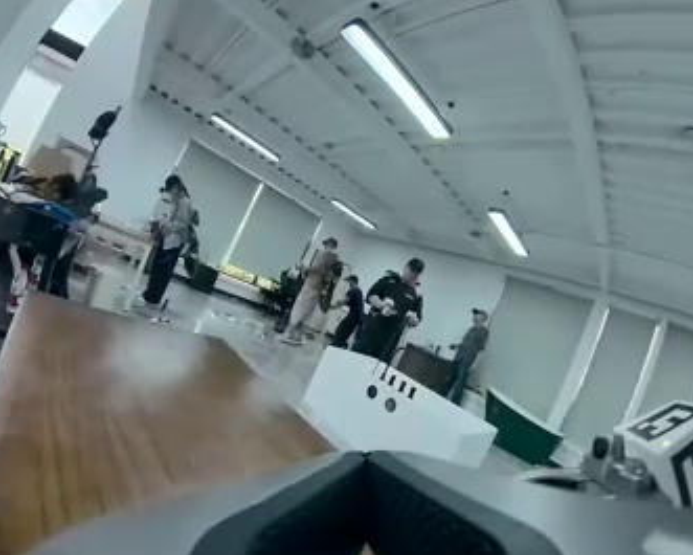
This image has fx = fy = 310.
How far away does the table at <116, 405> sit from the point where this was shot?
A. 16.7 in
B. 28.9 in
A
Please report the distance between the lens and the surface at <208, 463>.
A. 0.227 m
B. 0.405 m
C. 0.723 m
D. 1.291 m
B
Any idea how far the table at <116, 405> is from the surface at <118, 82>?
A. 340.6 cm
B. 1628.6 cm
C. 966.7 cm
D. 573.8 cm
D
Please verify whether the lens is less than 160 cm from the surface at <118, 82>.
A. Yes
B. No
B
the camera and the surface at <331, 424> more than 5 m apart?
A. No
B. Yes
A
